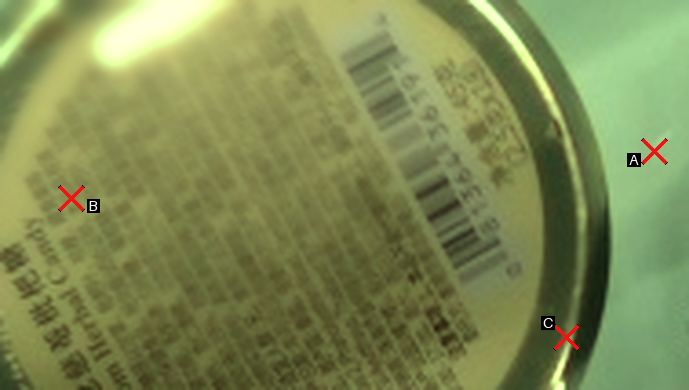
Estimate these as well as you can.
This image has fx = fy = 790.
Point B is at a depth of 0.076 m.
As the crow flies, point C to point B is 0.053 m.
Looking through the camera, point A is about 0.111 m away.
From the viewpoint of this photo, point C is 0.084 m away.
